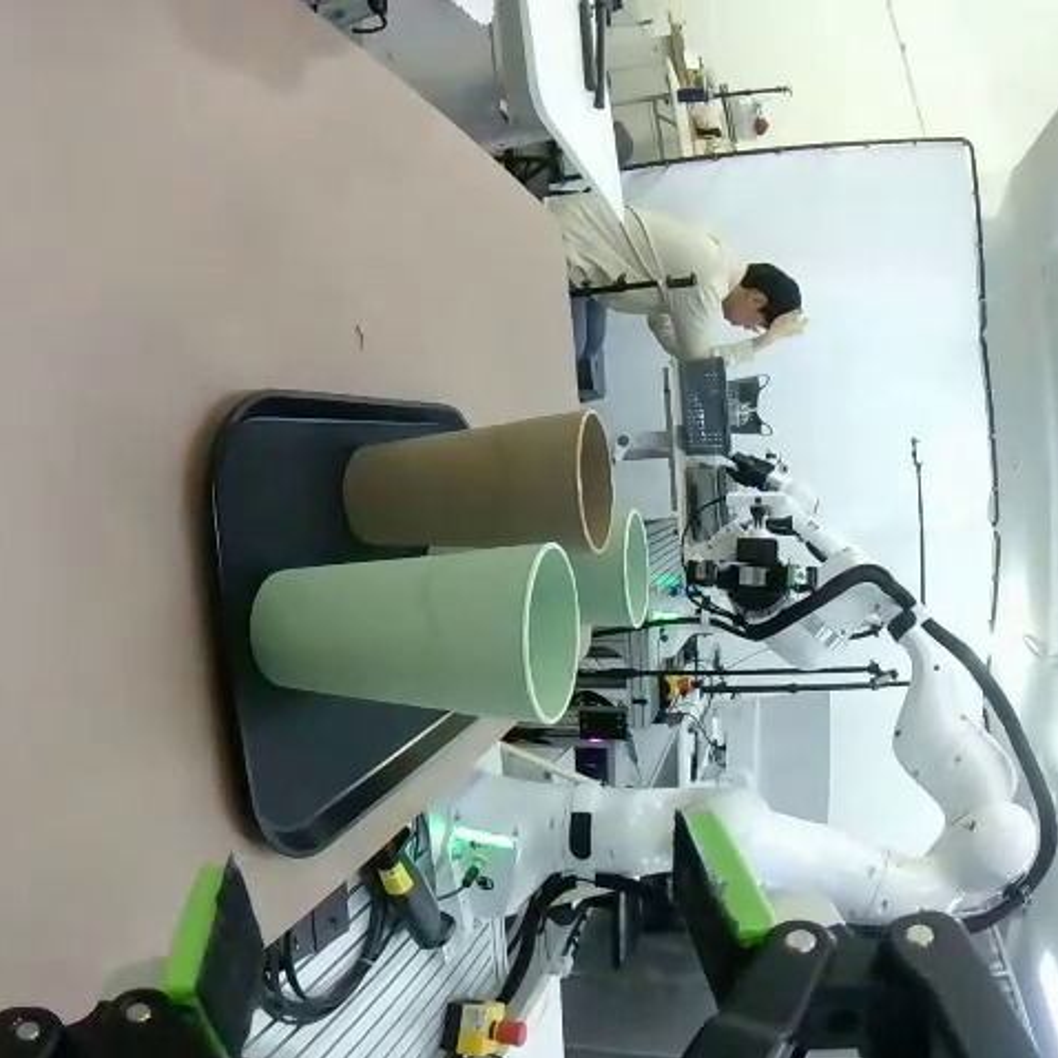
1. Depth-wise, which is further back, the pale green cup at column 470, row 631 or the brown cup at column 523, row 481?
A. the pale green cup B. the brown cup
B
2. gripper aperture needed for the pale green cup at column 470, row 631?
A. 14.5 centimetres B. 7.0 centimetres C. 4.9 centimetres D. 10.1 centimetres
B
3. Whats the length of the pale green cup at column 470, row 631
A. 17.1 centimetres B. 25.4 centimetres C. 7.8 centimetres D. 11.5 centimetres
A
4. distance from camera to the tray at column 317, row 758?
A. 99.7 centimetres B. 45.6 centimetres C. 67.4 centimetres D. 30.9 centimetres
B
